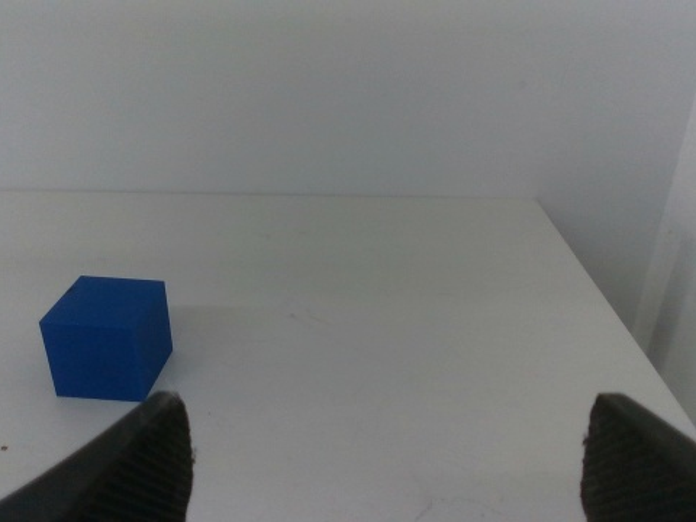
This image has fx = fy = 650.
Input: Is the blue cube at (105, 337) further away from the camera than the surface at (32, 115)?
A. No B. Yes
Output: A
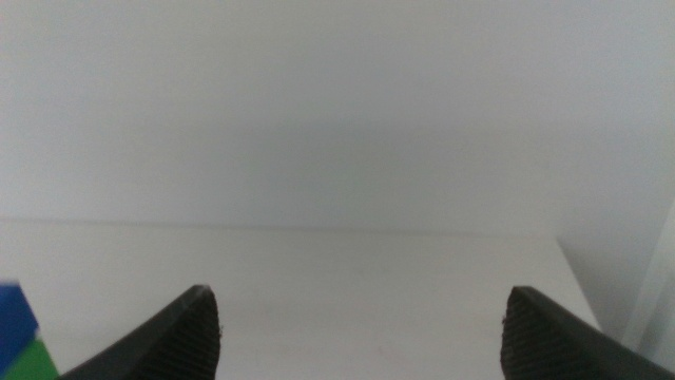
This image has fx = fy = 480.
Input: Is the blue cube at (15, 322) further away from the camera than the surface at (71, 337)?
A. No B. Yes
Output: A
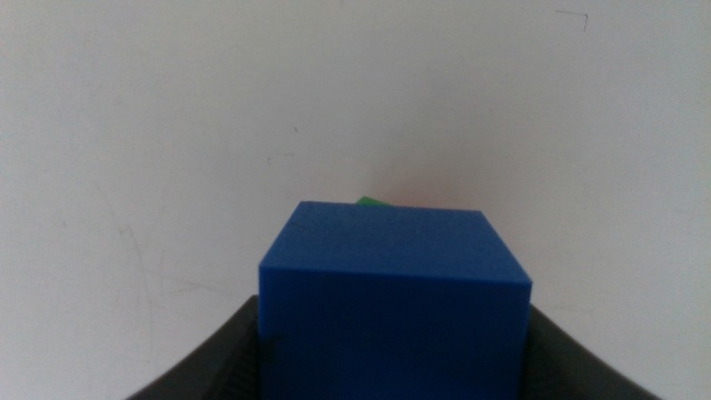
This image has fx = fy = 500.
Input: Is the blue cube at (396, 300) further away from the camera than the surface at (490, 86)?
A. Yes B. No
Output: B
